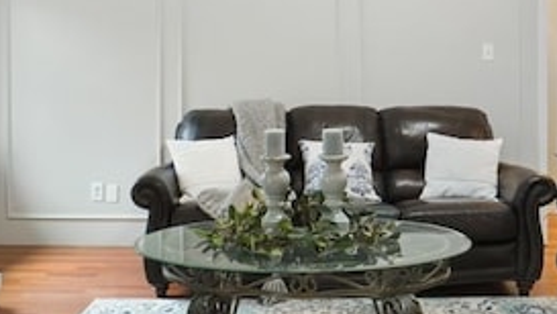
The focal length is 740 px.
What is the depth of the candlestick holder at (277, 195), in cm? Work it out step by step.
Endpoints: (271, 155), (272, 229)
Physical size ≈ 28.3 cm
Apparent size = √((272 − 271)² + (229 − 155)²) = 74 px
Distance from the camera = focal length × physical size ÷ apparent size = 740 × 28.3 ÷ 74 = 283.0 cm
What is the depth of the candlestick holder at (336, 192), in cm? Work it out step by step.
Endpoints: (334, 154), (339, 230)
Physical size ≈ 30.2 cm
Apparent size = √((339 − 334)² + (230 − 154)²) = 76 px
Distance from the camera = focal length × physical size ÷ apparent size = 740 × 30.2 ÷ 76 = 294.1 cm
